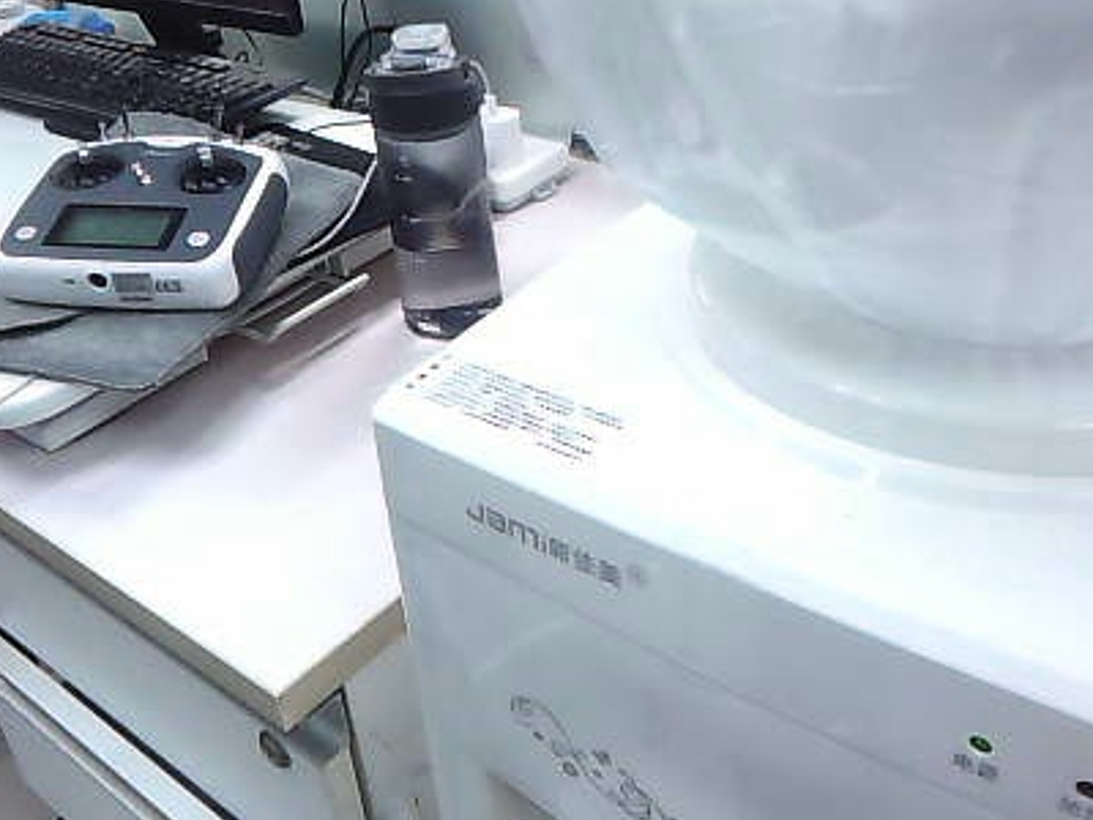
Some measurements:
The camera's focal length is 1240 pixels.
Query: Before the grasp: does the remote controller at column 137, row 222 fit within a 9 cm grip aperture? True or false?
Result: False.
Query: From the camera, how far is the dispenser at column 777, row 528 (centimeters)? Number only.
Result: 33.1
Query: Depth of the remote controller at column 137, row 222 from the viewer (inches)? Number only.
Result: 31.4
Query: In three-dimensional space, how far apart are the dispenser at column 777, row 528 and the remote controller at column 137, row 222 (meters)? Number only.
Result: 0.561
